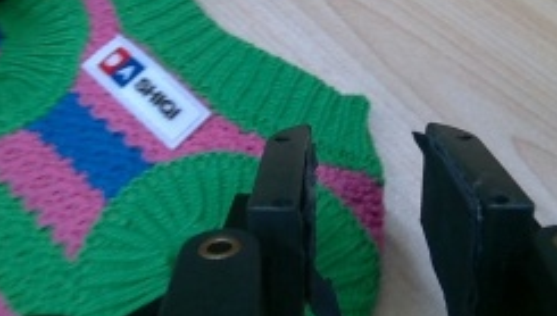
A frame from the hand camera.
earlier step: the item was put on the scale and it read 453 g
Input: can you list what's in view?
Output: there's a green, pink and blue knitted item, a white tag with letters on it, black gripper fingers and a light wood-look surface.
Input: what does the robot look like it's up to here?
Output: it seems to be reaching in to grab or handle a knitted piece by its edge.
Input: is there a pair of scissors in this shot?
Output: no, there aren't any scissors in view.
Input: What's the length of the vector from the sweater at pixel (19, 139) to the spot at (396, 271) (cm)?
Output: 9.6 cm
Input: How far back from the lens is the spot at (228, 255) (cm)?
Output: 6.6 cm
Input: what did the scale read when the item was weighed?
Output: the scale read 453 g.
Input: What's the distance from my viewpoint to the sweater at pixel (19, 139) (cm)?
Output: 12.4 cm
